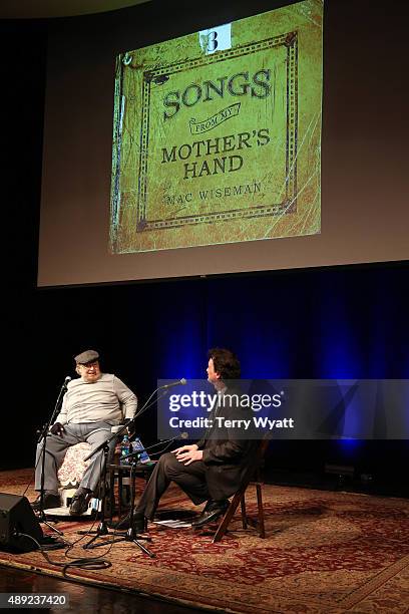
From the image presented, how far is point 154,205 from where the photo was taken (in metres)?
5.77

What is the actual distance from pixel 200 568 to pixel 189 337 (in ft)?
13.1

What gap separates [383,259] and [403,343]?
1719 millimetres

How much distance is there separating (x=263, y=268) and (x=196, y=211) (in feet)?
2.47

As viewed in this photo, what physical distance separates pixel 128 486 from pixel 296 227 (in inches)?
84.9

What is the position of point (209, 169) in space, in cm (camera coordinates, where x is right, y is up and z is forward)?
(3, 106, 552)

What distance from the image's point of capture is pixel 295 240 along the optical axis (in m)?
5.08

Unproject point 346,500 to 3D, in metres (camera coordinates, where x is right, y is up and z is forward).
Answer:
(1.11, -1.51, 5.62)

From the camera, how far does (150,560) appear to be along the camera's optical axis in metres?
3.71

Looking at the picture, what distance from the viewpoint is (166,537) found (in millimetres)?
4250

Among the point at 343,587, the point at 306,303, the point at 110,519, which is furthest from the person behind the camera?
the point at 306,303

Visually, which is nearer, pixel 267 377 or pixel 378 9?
pixel 378 9

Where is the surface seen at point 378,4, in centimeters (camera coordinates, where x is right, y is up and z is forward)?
(118, 206, 488)

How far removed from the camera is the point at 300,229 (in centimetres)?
506

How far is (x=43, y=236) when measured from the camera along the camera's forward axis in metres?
6.38

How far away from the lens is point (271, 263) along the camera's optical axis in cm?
516

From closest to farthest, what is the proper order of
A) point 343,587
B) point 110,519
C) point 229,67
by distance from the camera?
point 343,587 → point 110,519 → point 229,67

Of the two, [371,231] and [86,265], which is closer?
[371,231]

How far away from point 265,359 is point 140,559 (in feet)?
11.4

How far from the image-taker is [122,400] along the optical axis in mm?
5352

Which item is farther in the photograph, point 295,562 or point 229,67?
point 229,67

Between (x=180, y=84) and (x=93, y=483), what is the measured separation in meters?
3.16

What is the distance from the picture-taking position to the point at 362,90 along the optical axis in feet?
16.0
